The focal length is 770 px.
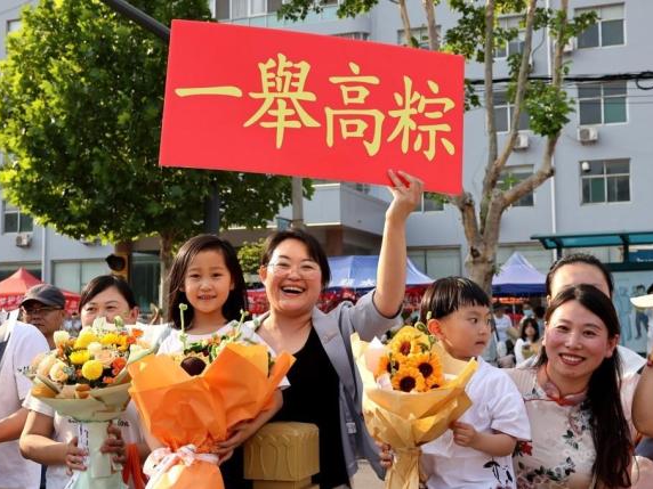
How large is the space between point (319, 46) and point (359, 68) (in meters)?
0.19

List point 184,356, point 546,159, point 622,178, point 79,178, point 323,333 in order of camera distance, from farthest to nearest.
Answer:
point 622,178 → point 79,178 → point 546,159 → point 323,333 → point 184,356

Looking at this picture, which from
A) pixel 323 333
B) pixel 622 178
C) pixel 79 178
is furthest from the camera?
pixel 622 178

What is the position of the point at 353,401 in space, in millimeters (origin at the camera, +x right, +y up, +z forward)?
(94, -553, 2691)

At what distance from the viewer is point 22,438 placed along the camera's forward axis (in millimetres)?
2813

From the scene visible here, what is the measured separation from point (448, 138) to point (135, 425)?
1.60 m

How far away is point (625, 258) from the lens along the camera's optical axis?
11.7 meters

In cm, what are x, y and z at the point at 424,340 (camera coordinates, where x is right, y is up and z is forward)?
(29, -29, 232)

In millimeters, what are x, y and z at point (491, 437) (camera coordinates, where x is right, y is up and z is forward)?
(531, -621, 2474)

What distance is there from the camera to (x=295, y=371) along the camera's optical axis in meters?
2.67

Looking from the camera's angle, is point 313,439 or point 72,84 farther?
point 72,84

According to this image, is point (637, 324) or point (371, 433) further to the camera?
point (637, 324)

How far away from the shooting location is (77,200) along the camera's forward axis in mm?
12186

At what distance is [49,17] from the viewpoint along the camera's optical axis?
12.6 m

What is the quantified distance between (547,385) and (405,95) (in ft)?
4.06

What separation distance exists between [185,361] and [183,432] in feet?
0.66

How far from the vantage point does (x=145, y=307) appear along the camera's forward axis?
2488 centimetres

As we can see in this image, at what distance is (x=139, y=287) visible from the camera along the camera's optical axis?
24.8 meters

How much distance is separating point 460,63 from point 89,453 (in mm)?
1980

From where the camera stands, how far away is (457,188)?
2.97 metres

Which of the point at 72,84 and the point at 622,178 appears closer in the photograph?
the point at 72,84

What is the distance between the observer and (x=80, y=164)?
39.3 ft

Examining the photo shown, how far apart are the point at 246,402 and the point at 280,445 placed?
0.20m
